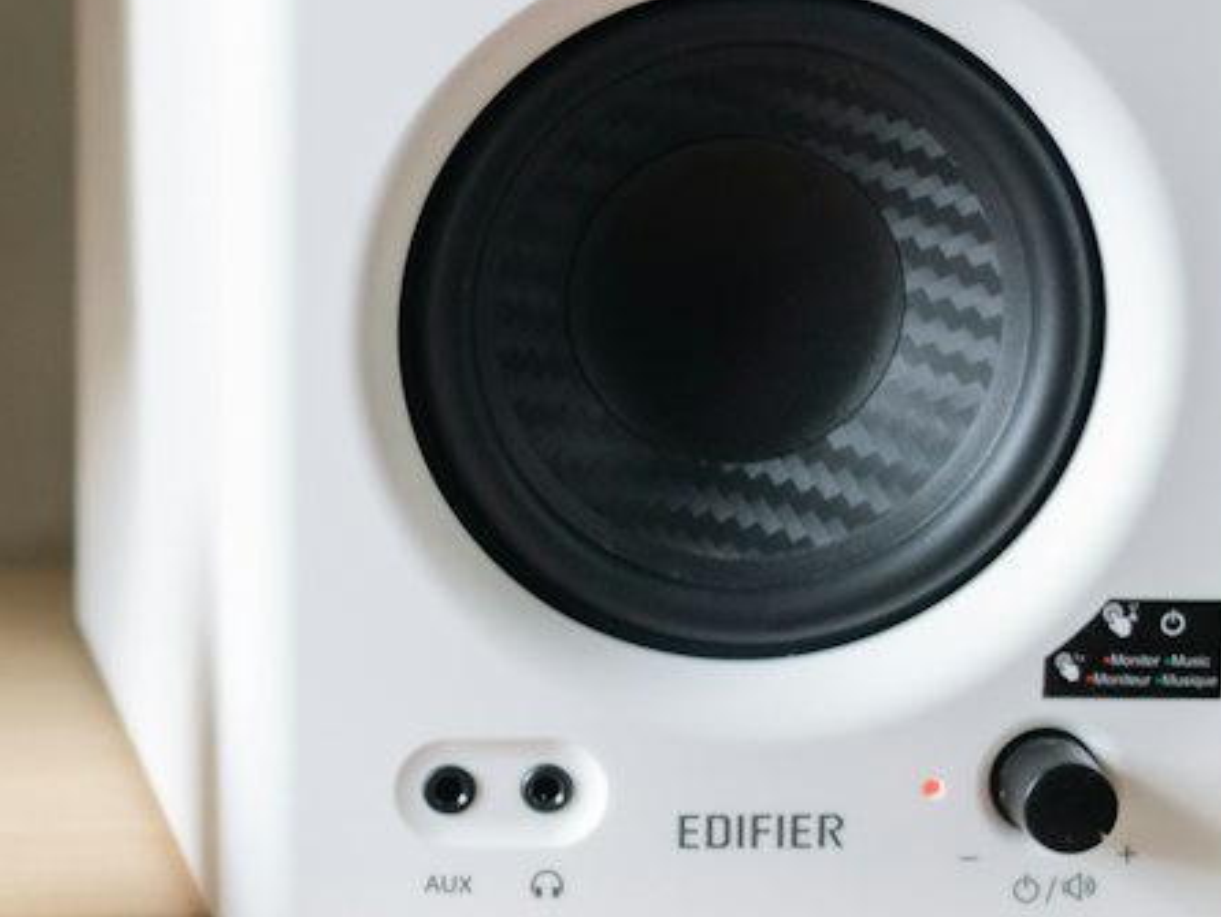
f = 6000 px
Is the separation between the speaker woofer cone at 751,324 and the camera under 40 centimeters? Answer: no
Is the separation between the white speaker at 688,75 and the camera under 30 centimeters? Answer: no
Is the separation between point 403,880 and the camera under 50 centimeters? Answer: no
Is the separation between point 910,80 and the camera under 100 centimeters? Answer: yes
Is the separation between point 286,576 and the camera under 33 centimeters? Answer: no
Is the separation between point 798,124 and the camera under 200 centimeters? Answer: yes
